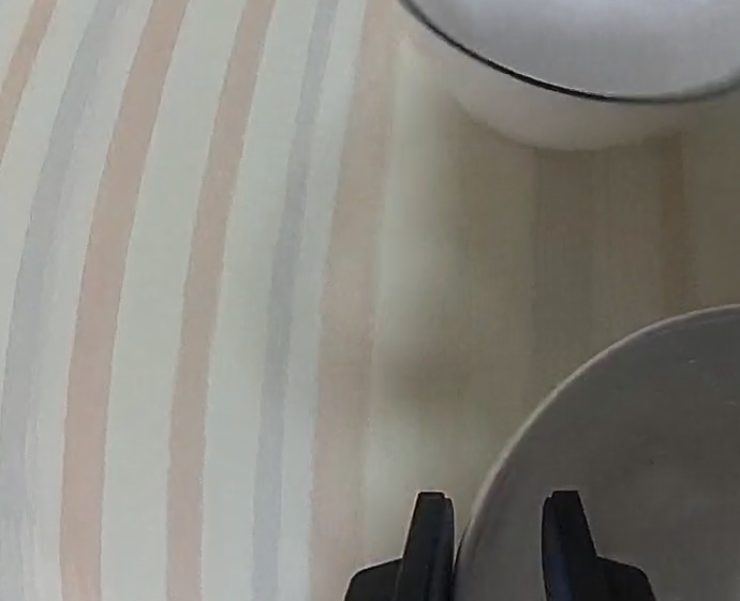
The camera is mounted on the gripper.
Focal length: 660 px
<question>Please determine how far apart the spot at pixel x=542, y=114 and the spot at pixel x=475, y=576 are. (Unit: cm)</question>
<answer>11.1</answer>
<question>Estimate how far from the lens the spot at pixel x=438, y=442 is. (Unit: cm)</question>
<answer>17.8</answer>
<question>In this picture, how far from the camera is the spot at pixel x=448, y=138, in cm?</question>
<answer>19.9</answer>
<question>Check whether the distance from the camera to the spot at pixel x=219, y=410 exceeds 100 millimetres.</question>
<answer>Yep.</answer>
